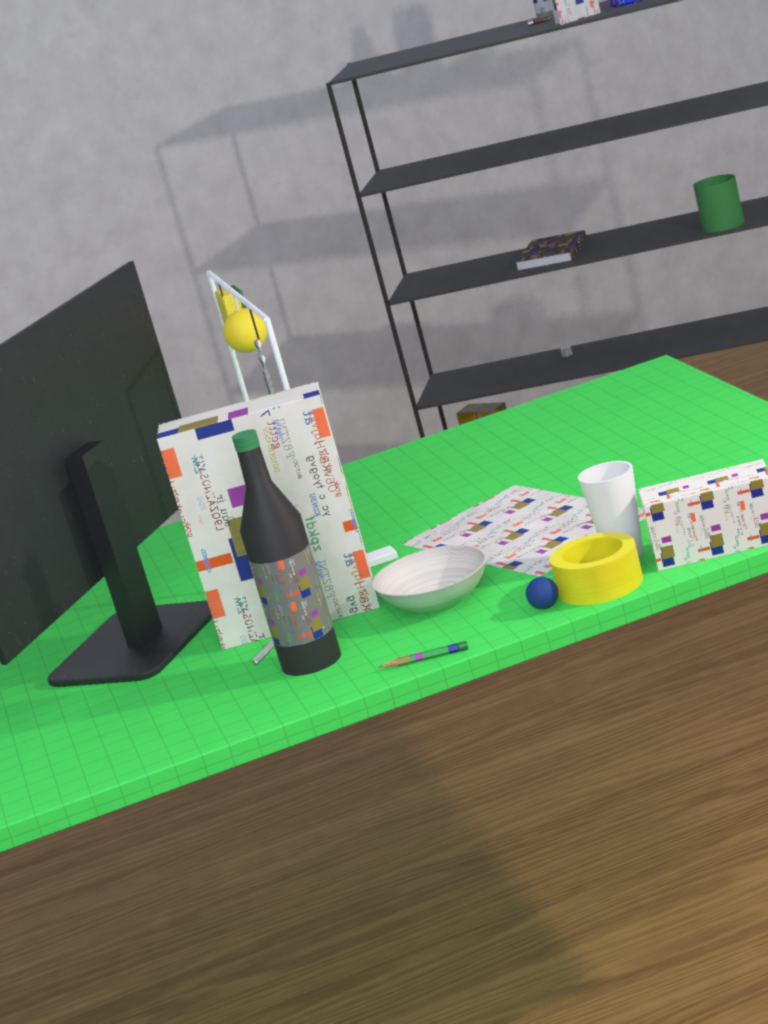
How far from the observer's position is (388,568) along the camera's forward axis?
262.9 cm

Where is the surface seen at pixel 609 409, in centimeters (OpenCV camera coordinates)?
(34.4, -15.6, 313.8)

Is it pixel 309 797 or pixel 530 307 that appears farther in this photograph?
pixel 530 307

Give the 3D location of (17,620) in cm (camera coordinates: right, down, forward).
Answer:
(-44.2, 13.1, 248.0)

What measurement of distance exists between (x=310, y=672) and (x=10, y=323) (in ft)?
7.798

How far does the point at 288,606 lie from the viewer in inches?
96.60

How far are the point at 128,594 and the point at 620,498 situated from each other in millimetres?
647

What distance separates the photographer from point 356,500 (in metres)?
3.046

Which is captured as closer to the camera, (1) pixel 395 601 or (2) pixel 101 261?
(1) pixel 395 601

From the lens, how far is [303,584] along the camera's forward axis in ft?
8.043

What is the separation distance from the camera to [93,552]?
264.4cm

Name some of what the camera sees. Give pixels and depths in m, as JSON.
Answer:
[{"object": "bowl", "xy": [431, 578], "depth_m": 2.638}]

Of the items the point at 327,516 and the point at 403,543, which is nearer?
the point at 327,516

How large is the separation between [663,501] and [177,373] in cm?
258.8

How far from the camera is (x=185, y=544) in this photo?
10.041 feet

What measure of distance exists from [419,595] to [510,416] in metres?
0.777

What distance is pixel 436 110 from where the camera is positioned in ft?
17.097

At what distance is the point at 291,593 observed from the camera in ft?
8.033
